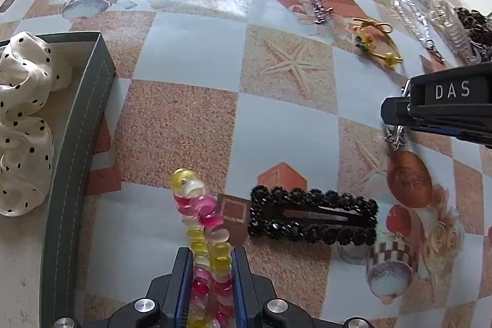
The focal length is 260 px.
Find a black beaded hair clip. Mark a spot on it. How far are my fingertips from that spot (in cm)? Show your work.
Where the fingertips would meet: pixel (212, 256), depth ≈ 13.1 cm
Black beaded hair clip: pixel (298, 215), depth ≈ 13.5 cm
Forward = object depth − fingertip depth = 13.5 − 13.1 = 0.4 cm
Right of the fingertips ≈ 4.6 cm
Down from the fingertips ≈ -2.0 cm
Straight-line distance = √(forward² + right² + down²) = √(0.4² + 4.6² + (-2.0)²) = 5.0 cm
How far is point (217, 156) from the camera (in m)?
0.143
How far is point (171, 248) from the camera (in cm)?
13.3
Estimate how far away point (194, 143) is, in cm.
14.3
